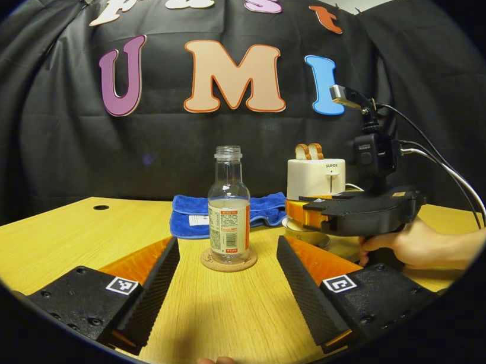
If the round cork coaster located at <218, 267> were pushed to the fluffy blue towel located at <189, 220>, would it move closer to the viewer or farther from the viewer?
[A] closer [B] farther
[B]

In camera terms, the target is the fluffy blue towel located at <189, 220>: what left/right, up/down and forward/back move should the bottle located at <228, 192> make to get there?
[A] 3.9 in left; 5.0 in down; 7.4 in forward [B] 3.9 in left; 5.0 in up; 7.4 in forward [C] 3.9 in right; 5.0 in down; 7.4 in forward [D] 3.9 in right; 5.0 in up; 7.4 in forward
[A]

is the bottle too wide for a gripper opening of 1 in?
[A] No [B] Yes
[B]

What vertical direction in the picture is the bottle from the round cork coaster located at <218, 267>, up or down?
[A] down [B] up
[B]

